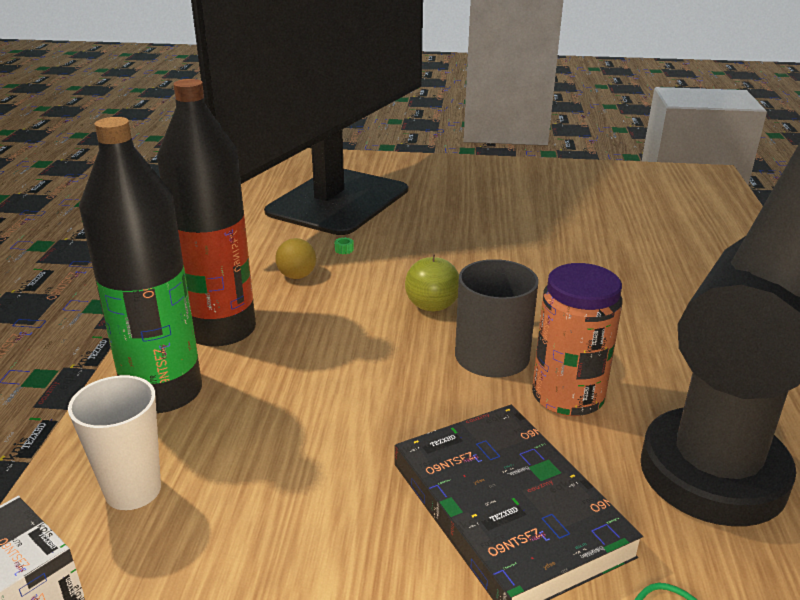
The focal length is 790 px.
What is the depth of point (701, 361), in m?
0.666
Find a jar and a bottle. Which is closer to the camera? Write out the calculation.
Jar: pixel (576, 338), depth ≈ 79.6 cm
Bottle: pixel (208, 218), depth ≈ 87.7 cm
Comparison: 79.6 < 87.7
Closer: jar
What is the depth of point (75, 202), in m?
3.049
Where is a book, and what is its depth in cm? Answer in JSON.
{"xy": [515, 506], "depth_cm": 70.5}
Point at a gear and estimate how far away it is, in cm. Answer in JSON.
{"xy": [344, 245], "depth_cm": 116.4}
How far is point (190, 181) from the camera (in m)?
0.852
